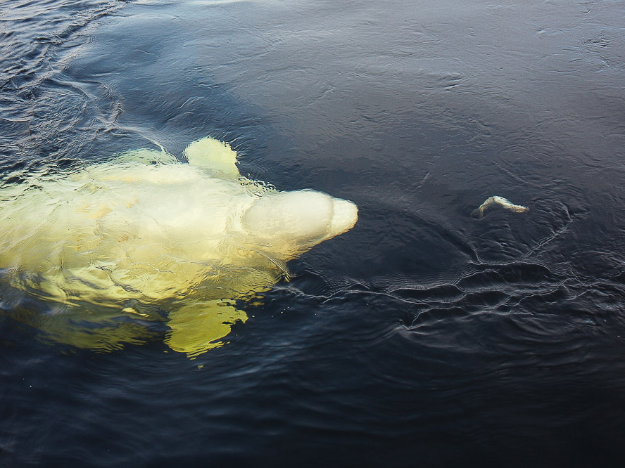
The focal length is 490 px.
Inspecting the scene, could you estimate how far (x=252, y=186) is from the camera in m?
6.82

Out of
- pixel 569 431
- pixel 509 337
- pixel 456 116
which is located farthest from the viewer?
pixel 456 116

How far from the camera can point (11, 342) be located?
198 inches

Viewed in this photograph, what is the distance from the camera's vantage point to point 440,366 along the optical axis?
4.55 metres

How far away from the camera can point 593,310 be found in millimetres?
4846

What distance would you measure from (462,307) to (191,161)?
4.47 m

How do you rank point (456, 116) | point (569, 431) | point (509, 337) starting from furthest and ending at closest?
point (456, 116) → point (509, 337) → point (569, 431)

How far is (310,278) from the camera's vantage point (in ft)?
18.2

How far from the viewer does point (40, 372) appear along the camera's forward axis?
4.74 metres

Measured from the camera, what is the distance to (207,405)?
4.40 meters

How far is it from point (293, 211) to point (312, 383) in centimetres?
222

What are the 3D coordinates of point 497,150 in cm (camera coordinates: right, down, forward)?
(266, -120, 710)

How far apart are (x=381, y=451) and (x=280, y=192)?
362cm

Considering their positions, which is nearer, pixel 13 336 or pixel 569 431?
pixel 569 431

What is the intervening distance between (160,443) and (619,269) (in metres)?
4.83

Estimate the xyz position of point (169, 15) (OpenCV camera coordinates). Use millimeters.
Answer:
(-3667, -5638, 12544)

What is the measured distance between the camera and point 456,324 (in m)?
4.91

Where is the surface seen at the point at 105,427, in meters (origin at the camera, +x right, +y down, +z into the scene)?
(-1.80, 1.69, 4.23)

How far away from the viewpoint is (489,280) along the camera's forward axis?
17.3ft

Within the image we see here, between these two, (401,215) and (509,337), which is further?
(401,215)

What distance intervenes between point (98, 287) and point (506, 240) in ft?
15.3

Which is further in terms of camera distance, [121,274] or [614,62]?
[614,62]

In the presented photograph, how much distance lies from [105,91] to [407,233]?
6839 millimetres
